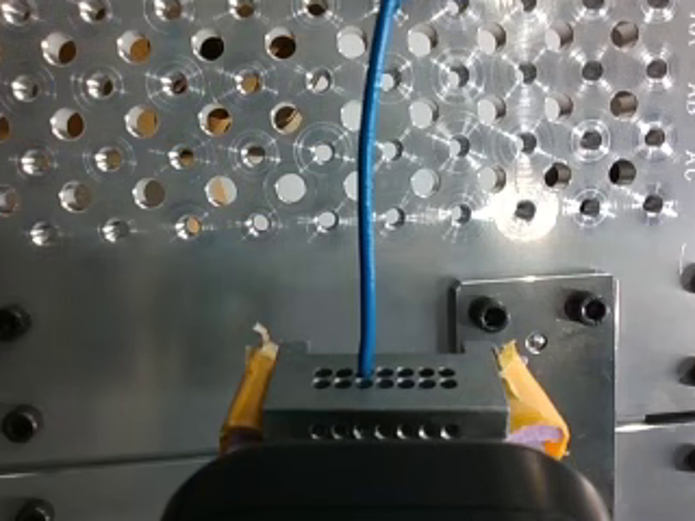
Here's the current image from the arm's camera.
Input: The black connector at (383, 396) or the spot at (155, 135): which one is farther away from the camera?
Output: spot at (155, 135)
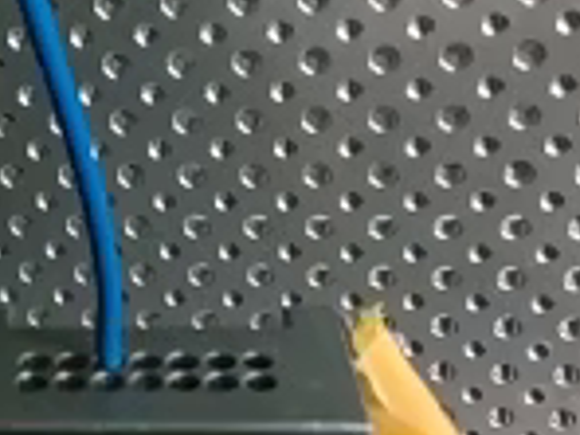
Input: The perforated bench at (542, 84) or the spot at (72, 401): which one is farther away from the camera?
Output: perforated bench at (542, 84)
